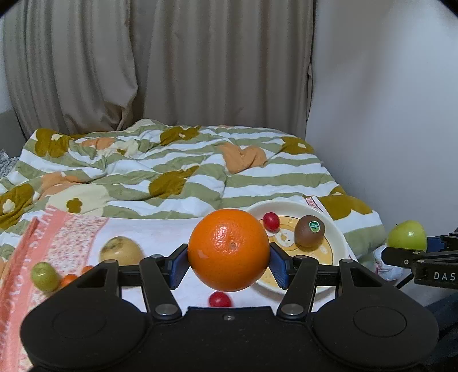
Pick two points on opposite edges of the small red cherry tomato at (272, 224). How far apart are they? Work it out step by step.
True span ≈ 3.9 cm
Opposite edges: (268, 212), (275, 232)
Span in pixels = sqrt((275 - 268)^2 + (232 - 212)^2) = 21 px
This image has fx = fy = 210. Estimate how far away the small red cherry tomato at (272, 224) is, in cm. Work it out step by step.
Depth = focal length * true span / span in pixels = 210 * 3.9 / 21 = 39.0 cm
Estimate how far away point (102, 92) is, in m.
1.005
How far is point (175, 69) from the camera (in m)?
1.127
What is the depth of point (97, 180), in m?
0.798
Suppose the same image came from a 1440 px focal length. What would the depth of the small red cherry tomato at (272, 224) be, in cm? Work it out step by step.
Depth = focal length * true span / span in pixels = 1440 * 3.9 / 21 = 267.4 cm
